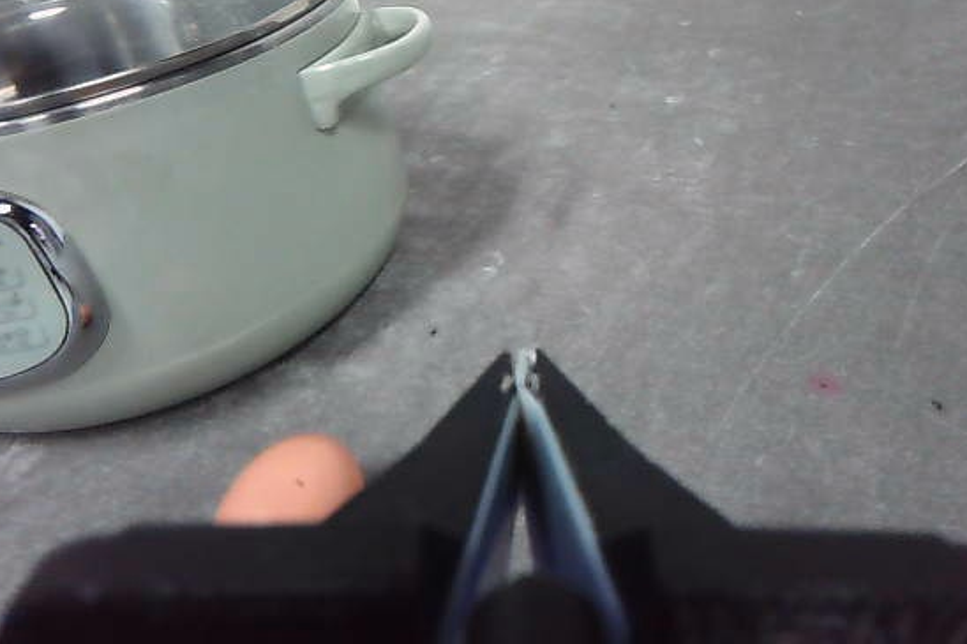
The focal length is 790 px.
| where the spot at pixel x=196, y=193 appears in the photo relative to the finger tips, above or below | Above. |
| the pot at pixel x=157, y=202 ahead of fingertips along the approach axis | 13.5 centimetres. |
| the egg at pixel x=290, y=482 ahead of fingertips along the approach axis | 7.8 centimetres. |
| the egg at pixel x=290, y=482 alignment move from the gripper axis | Left 6.9 centimetres, down 8.7 centimetres. |
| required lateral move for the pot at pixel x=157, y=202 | Left. |
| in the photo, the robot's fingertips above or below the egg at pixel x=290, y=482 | Above. |
